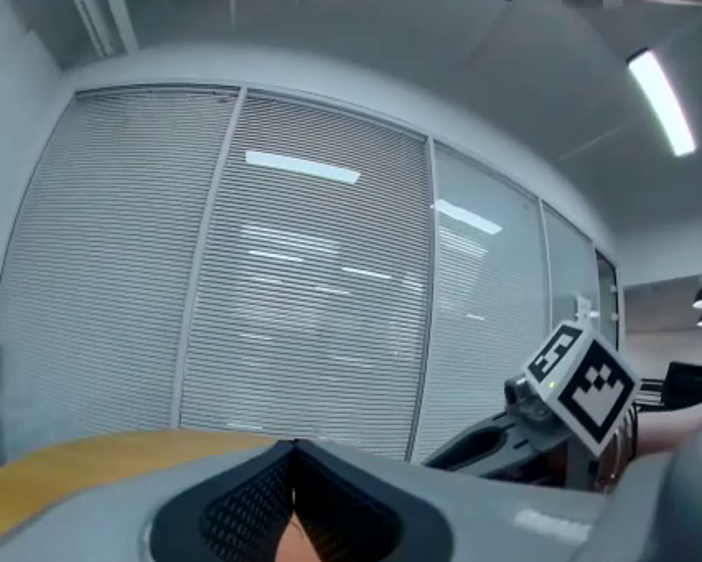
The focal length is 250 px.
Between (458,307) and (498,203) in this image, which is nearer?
(458,307)

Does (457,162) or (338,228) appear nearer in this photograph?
(338,228)

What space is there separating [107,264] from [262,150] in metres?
0.890

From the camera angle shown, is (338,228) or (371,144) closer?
(338,228)

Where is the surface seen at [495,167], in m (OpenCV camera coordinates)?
(1.048, -0.828, 1.698)

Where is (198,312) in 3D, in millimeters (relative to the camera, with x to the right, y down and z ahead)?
(-606, 113, 868)

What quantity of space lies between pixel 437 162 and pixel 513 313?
1.050 metres

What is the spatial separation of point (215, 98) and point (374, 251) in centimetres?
119.8

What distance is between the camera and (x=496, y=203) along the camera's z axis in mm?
1656

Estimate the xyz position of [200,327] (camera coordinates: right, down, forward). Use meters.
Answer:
(-0.597, 0.174, 0.859)

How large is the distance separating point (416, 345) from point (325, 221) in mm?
732

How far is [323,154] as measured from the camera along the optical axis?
122.8cm

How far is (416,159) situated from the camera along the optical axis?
144.8 cm

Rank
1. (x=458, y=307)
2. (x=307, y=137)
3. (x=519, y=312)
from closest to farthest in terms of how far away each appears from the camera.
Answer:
(x=307, y=137) < (x=458, y=307) < (x=519, y=312)

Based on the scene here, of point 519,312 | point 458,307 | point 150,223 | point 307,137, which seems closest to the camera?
point 150,223

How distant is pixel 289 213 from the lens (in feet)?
3.592

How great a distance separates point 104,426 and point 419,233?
5.802ft

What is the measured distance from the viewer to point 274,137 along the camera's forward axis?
115.3cm

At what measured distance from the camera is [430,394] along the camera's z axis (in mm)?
1191

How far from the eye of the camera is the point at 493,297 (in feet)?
4.821

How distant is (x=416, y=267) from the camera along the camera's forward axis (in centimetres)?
128.4

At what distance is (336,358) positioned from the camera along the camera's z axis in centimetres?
104.2

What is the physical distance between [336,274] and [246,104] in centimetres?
104.1
